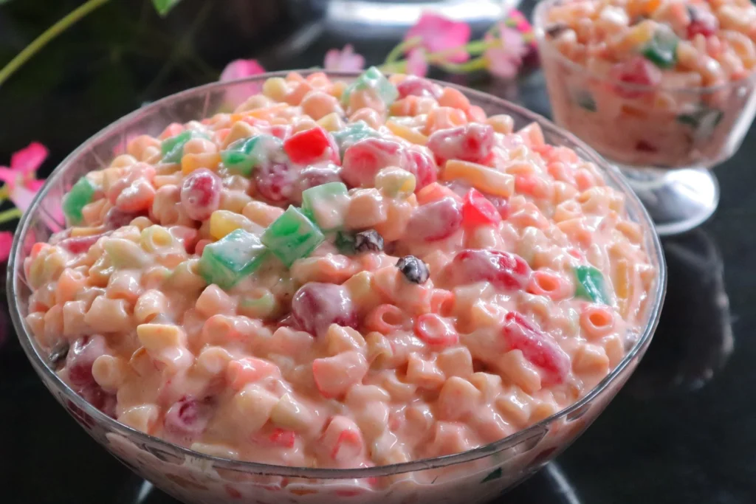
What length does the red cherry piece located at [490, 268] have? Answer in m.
0.024 m.

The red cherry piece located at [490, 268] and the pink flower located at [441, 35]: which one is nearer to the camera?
The red cherry piece.

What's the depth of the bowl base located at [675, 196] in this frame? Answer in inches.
19.8 in.

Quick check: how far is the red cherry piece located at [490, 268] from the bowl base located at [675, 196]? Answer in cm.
20.8 cm.

